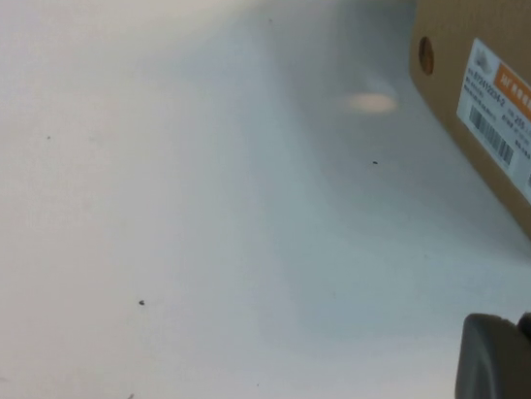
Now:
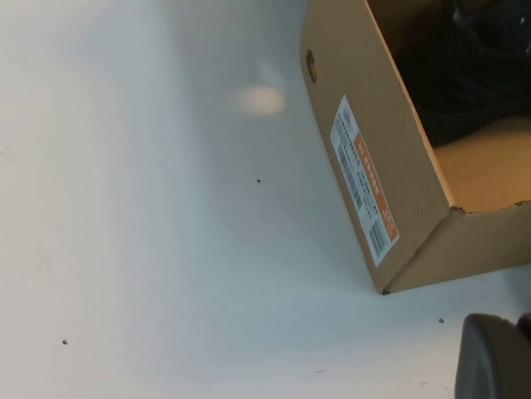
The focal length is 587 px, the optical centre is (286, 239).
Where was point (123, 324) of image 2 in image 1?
[217, 287]
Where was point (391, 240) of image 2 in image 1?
out of view
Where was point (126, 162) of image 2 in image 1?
[225, 147]
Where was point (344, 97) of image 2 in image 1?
[475, 41]
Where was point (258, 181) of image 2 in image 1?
[374, 163]
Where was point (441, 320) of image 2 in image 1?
out of view
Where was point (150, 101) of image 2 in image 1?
[251, 103]
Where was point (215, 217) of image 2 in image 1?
[327, 192]
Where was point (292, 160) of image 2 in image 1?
[411, 147]
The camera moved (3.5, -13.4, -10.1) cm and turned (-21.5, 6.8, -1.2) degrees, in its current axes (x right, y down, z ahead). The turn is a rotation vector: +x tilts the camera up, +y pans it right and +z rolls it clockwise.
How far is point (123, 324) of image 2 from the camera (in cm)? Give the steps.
Same point in image 1: (217, 287)
Lens distortion: small
Without the rotation = (217, 287) rotated by (21.5, -6.8, 1.2) degrees = (141, 57)
Parallax in y = 57 − 324 = -267 px
Pixels from centre = 57 − 239 = -182 px
Depth = (focal length × move down − pixels from centre × move ahead) ÷ parallax = (587 × (-13.4) − (-182) × (-10.1)) ÷ (-267) = (-7865.8 − 1838.2) ÷ (-267) = -9704 ÷ (-267) = 36.3 cm
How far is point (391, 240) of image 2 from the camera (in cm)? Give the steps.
Same point in image 1: out of view, so can't triangulate
Estimated depth ≈ 35.1 cm
